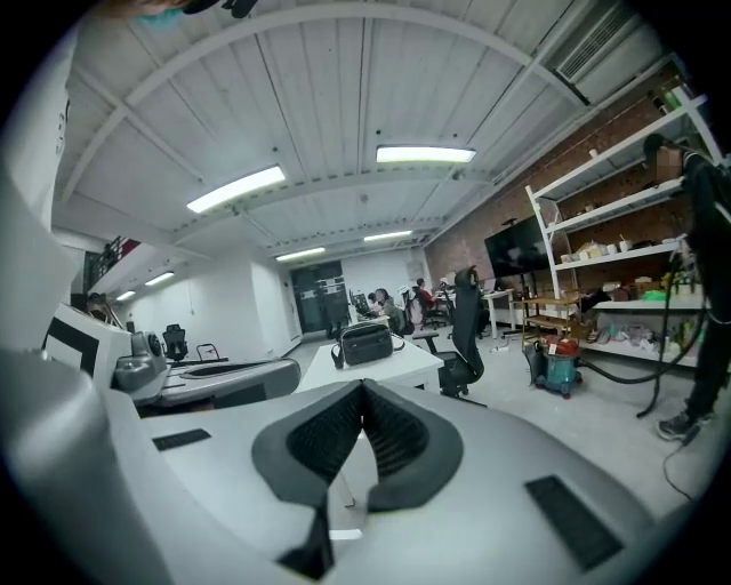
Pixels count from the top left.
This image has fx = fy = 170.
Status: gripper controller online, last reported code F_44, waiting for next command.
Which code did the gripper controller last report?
F_44
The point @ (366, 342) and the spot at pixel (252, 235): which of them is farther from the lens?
The spot at pixel (252, 235).
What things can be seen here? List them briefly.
Gripper, dark bag, white table, office chairs, shelves, vacuum cleaner, screen, people, ceiling lights
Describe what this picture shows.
A wide-angle view from a gripper shows a white-ceilinged workspace with a dark bag on a white table, people at desks in the background, and a person standing by shelves on the right.
